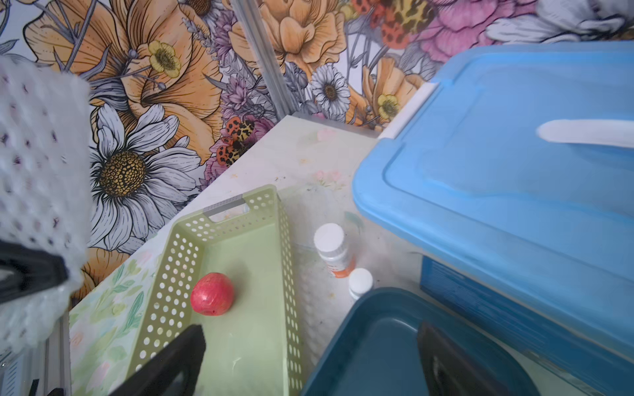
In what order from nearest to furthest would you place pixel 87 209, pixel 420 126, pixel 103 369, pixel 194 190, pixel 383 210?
1. pixel 87 209
2. pixel 383 210
3. pixel 420 126
4. pixel 103 369
5. pixel 194 190

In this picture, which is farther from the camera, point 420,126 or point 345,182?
point 345,182

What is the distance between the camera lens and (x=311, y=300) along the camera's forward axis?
0.332 m

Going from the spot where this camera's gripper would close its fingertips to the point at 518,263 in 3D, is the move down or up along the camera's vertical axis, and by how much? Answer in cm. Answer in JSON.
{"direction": "up", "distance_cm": 2.1}

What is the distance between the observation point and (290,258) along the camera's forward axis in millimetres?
360

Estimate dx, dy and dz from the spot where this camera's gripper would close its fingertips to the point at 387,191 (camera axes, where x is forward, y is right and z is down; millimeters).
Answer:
(85, 62, -62)

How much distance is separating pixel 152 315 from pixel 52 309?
0.770ft

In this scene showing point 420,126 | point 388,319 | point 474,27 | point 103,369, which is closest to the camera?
point 420,126

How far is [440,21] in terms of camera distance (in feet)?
1.058

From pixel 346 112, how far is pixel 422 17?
9.95 inches

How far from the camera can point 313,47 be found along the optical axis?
0.505 meters

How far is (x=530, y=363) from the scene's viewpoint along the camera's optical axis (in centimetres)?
22.2

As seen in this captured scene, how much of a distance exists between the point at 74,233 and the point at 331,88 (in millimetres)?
551

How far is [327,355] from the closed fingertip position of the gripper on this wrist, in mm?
160

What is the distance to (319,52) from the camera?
19.77 inches

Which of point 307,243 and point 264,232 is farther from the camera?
point 264,232

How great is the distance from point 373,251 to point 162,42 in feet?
1.882

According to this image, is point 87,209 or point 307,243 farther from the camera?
point 307,243

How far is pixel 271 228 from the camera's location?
43.2 cm

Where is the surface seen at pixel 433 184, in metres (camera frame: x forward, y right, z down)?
(0.172, 0.094, -0.016)

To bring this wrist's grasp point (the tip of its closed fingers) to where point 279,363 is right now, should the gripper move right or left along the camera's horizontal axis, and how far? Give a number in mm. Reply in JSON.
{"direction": "left", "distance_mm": 43}

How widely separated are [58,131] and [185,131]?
0.515 metres

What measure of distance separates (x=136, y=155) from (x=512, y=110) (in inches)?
25.57

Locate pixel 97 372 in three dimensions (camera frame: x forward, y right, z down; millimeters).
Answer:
(374, -361, 261)

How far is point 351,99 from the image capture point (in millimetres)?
531

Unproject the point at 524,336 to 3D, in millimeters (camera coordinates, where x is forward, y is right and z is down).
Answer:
(188, 182, 103)

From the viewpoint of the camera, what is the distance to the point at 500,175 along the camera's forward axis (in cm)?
15.9
